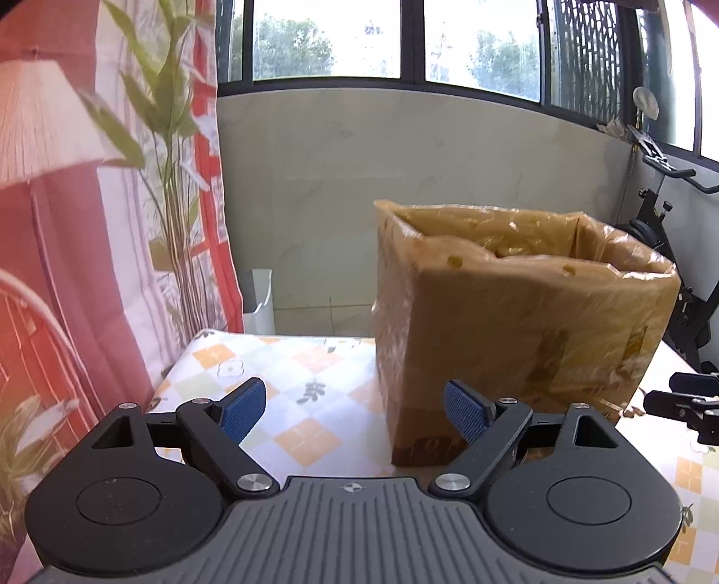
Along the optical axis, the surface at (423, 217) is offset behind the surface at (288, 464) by 6 centimetres.
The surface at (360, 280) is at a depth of 152 centimetres.
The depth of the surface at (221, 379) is 42 centimetres.
